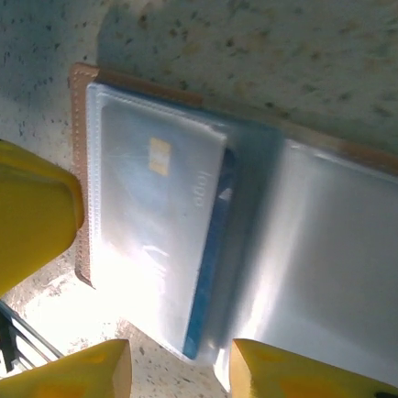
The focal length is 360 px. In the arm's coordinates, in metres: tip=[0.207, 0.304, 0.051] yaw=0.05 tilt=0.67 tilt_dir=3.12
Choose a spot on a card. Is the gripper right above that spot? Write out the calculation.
Card: at (155, 230)
Going straight down, the gripper lands at: (242, 298)
Offset right in the image ≈ -0.032 m
Offset up in the image ≈ 0.018 m
Image right, in the arm's axes = (cos(yaw), sin(yaw)) = (cos(0.05), sin(0.05)) = (0.999, 0.050)
Image up, in the arm's axes = (-sin(yaw), cos(yaw)) = (-0.050, 0.999)
Move = offset right × image right + offset up × image up = -0.032 × (0.999, 0.050) + 0.018 × (-0.050, 0.999) = (-0.033, 0.016) m
Goal = tip + move = (0.207, 0.304) + (-0.033, 0.016) = (0.174, 0.320) m
Distance to move = √((-0.033)² + 0.016²) = 0.037 m
Lined up (within 0.02 m)? 0.037 ≥ 0.02, so no
